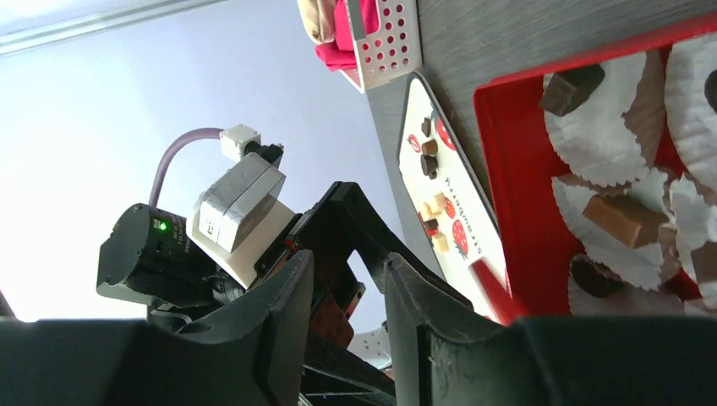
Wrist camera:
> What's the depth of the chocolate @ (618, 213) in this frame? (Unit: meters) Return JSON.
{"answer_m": 0.195}
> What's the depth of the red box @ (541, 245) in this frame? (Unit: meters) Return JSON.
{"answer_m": 0.253}
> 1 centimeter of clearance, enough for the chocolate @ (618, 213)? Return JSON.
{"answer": false}
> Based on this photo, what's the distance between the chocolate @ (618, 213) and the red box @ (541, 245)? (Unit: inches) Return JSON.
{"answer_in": 2.5}
